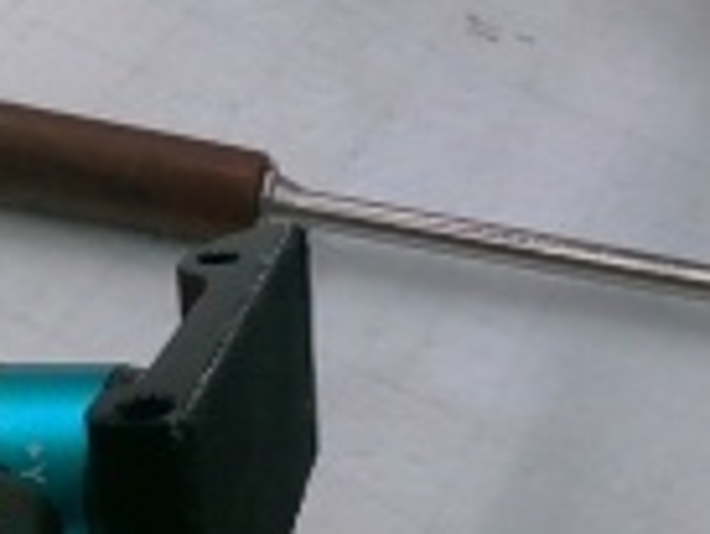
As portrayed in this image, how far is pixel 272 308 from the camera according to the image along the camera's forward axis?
0.096 m

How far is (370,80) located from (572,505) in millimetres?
101

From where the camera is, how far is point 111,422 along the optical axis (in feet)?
0.246

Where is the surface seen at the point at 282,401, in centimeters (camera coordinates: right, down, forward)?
(-0.6, 1.1, 9.6)

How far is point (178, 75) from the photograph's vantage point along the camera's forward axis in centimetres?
23.4

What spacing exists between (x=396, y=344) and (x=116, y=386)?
0.400ft

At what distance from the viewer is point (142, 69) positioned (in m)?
0.234

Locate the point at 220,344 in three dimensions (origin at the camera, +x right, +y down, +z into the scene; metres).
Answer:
(-0.010, 0.006, 0.084)

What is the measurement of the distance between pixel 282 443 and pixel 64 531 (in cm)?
2.1

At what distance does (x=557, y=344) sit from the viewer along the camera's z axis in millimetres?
203

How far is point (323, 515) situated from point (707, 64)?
5.46 inches

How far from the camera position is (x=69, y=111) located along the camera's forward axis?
22.7 cm

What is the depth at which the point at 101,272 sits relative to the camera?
0.206 meters

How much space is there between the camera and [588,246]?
0.204 m

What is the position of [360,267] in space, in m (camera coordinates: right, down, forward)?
(0.002, 0.000, 0.210)

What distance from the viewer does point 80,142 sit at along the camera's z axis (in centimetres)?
20.1
